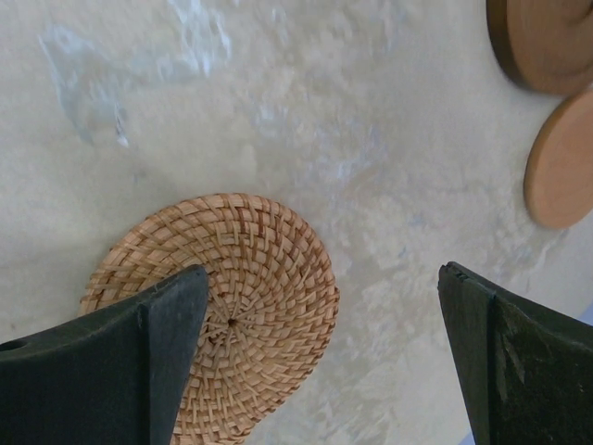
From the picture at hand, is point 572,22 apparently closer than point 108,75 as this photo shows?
No

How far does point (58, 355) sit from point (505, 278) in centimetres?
24.9

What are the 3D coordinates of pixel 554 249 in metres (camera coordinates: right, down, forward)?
(0.176, 0.019, 0.260)

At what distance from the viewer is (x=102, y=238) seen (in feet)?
0.469

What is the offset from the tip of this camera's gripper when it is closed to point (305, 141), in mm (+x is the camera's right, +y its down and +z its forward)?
(-5, -50, 11)

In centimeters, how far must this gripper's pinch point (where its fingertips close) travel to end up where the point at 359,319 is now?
7.2

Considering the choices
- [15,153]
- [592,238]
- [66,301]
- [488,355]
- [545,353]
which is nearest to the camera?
[545,353]

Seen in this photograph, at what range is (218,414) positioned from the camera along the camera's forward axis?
0.575 ft

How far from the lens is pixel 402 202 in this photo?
0.191 metres

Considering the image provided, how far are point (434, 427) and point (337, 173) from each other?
8.47 inches

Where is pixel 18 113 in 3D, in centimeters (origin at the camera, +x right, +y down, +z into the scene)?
(-8.0, -3.1, 12.1)

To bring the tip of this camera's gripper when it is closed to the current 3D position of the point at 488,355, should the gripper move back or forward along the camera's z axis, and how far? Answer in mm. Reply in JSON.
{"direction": "back", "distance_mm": 49}

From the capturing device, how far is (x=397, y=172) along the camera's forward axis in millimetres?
184

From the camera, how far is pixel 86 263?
0.144 meters

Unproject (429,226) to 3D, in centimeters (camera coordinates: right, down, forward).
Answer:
(6.9, 0.2, 20.4)

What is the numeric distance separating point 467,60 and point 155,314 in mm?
165

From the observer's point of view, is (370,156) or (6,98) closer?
(6,98)

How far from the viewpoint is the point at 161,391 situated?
0.370ft

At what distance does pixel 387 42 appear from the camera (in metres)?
0.158

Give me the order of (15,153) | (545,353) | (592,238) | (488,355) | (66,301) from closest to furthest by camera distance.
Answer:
1. (545,353)
2. (488,355)
3. (15,153)
4. (66,301)
5. (592,238)

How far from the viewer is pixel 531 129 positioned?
0.687 ft

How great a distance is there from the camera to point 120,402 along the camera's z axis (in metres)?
0.091

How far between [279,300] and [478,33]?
147 millimetres

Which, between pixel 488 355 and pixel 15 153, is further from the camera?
pixel 15 153

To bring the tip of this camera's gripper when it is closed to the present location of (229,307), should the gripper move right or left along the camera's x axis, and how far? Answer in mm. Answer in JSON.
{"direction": "left", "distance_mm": 36}

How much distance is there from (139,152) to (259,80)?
0.048 metres

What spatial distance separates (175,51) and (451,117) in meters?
0.124
